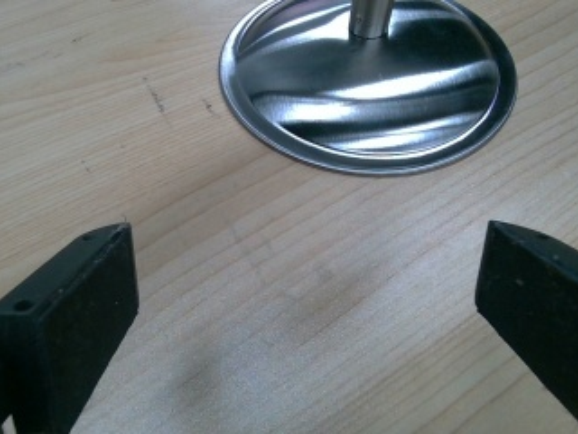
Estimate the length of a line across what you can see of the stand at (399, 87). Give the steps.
Physical size ≈ 14.3 cm
Edge pixels: (221, 87), (515, 87)
Size in pixels = 515 - 221 = 294 px
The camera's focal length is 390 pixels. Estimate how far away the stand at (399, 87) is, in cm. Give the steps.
Depth = focal length * physical size / size in pixels = 390 * 14.3 / 294 = 19.0 cm
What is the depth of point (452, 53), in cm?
19.5
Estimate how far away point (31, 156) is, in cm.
18.4
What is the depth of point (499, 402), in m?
0.122
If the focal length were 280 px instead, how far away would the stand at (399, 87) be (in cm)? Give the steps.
Depth = focal length * physical size / size in pixels = 280 * 14.3 / 294 = 13.6 cm
